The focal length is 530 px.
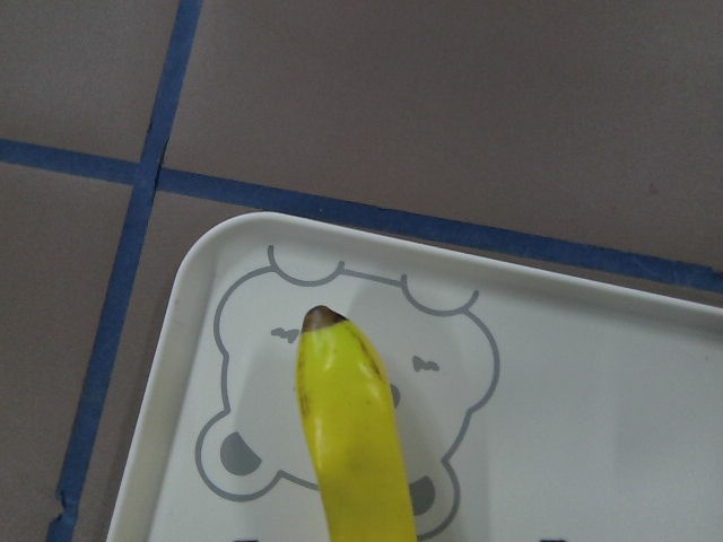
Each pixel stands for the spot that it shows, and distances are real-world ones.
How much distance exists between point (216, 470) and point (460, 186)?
0.147 meters

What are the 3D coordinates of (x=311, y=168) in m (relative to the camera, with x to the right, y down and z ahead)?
(-0.021, -0.044, 0.217)

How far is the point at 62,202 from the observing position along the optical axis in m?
0.219

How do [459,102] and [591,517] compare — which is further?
[459,102]

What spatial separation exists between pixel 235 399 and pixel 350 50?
0.498 feet

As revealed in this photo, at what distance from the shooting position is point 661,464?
0.198 metres

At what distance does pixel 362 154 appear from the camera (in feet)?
0.713

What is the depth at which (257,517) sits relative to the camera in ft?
0.652

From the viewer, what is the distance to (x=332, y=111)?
0.220 metres

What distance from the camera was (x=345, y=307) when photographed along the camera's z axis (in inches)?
8.20

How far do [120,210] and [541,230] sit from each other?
0.172 m

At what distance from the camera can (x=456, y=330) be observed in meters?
0.206

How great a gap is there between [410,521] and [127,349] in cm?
12.7

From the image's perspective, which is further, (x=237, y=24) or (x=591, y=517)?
(x=237, y=24)

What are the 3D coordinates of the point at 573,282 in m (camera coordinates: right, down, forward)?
(0.081, 0.003, 0.201)

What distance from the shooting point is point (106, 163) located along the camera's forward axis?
0.220 m

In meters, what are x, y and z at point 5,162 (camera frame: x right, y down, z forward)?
(-0.151, -0.047, 0.221)

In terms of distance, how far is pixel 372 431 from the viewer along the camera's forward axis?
0.553 feet

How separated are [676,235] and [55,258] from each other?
0.251 meters
